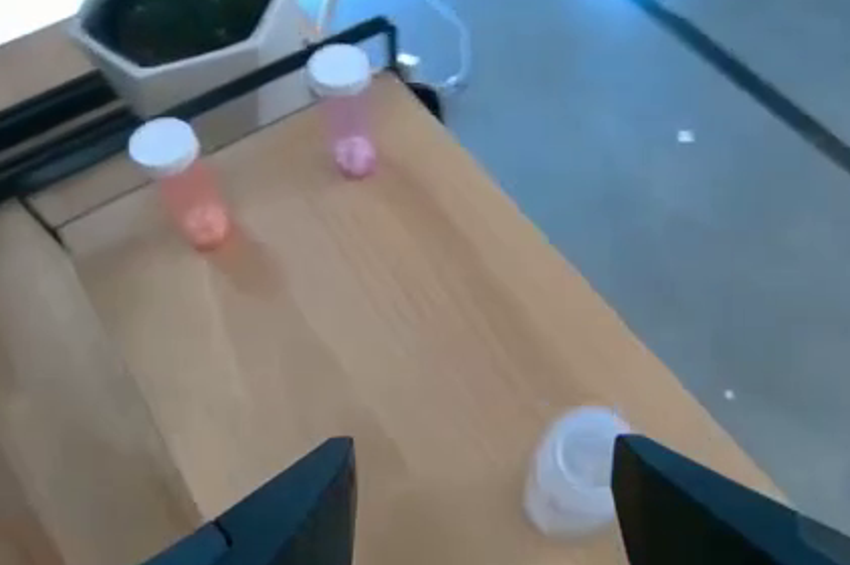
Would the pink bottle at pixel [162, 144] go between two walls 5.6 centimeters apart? yes
